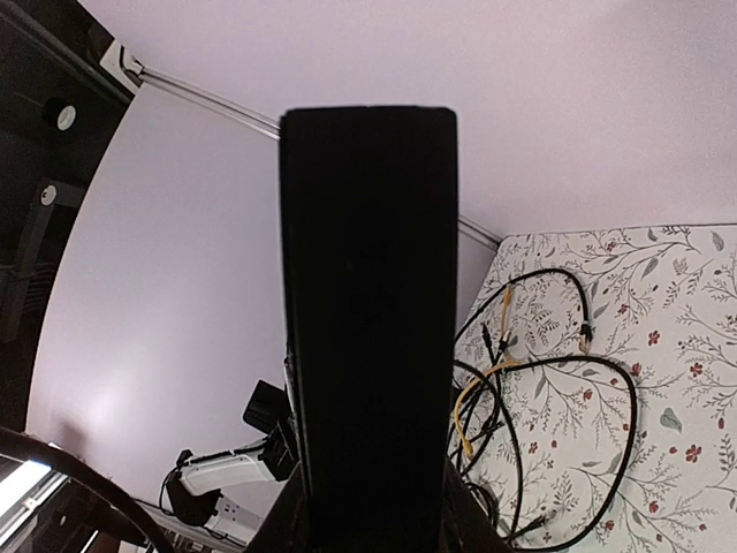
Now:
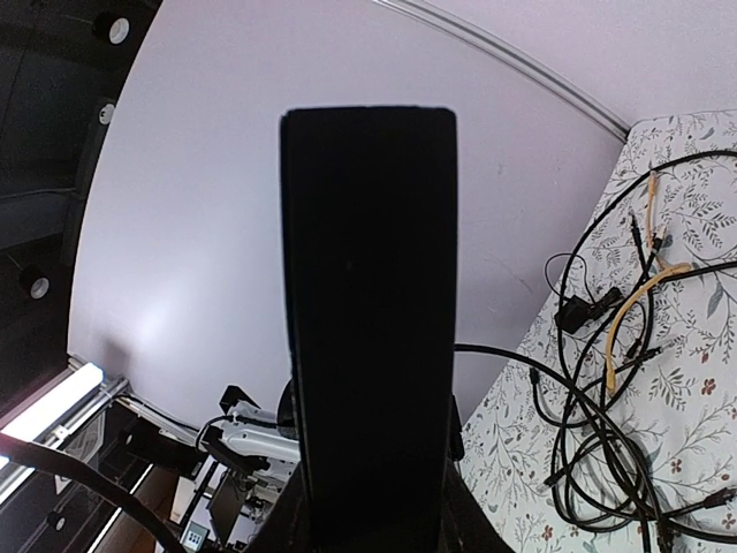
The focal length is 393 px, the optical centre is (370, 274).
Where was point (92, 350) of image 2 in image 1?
[51, 433]
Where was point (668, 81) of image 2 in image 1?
[519, 213]
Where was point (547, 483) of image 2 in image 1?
hidden
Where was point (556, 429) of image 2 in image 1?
hidden
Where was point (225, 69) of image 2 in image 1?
[169, 200]
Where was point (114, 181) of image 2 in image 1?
[74, 286]
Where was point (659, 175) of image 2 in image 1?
[514, 286]
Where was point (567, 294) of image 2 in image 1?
hidden
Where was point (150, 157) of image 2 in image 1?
[106, 269]
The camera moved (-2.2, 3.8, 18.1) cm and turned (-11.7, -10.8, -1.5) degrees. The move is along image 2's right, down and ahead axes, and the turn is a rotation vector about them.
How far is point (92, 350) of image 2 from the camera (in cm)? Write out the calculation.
Same point in image 1: (51, 433)
Lens distortion: too large to triangulate
Estimated depth: about 80.1 cm
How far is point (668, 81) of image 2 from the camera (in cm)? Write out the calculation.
Same point in image 1: (519, 213)
Lens distortion: too large to triangulate
Estimated depth: about 38.4 cm
